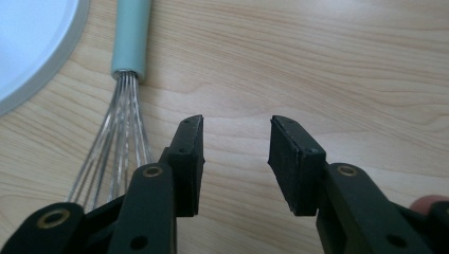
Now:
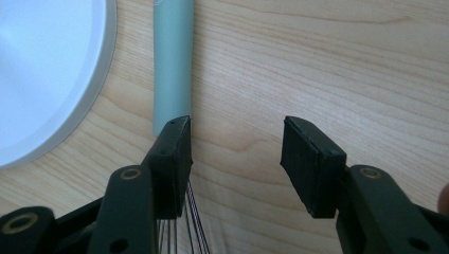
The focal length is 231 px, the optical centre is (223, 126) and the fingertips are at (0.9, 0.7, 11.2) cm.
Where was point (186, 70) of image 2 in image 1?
[143, 29]
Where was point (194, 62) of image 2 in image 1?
[151, 29]
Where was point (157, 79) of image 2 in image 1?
[117, 38]
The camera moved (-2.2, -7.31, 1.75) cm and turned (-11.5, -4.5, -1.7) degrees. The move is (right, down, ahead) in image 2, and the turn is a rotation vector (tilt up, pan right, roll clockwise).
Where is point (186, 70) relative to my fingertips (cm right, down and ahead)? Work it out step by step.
Same point in image 1: (143, 29)
Lens distortion: small
Corrected for the turn = (143, 29) rotated by (11.5, 4.5, 1.7) degrees = (159, -30)
Parallax in y = -30 - 70 = -100 px
Pixels from centre = -30 - 126 = -156 px
Depth = (focal length * move down - pixels from centre * move ahead) / parallax = (231 * (-7.31) - (-156) * 1.75) / (-100) = (-1688.61 - (-273)) / (-100) = -1415.61 / (-100) = 14.2 cm
Right of the camera = (x - centre x) * depth / focal length = (186 - 223) * 14.2 / 231 = -2.3 cm
Down from the camera = (y - centre y) * depth / focal length = (70 - 126) * 14.2 / 231 = -3.4 cm
Offset = (right, down, depth) - fingertips = (-2.3, -3.4, 14.2) - (0.9, 0.7, 11.2) = (-3.2, -4.1, 3.0) cm
Between the fingers? no
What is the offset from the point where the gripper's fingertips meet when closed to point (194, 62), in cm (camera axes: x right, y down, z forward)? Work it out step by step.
Same point in image 1: (151, 29)
Lens distortion: small
Corrected for the turn = (151, 29) rotated by (11.5, 4.5, 1.7) degrees = (167, -31)
Parallax in y = -31 - 62 = -93 px
Pixels from centre = -31 - 126 = -157 px
Depth = (focal length * move down - pixels from centre * move ahead) / parallax = (231 * (-7.31) - (-157) * 1.75) / (-93) = (-1688.61 - (-274.75)) / (-93) = -1413.86 / (-93) = 15.2 cm
Right of the camera = (x - centre x) * depth / focal length = (194 - 223) * 15.2 / 231 = -1.9 cm
Down from the camera = (y - centre y) * depth / focal length = (62 - 126) * 15.2 / 231 = -4.2 cm
Offset = (right, down, depth) - fingertips = (-1.9, -4.2, 15.2) - (0.9, 0.7, 11.2) = (-2.8, -4.9, 4.0) cm
Between the fingers? no
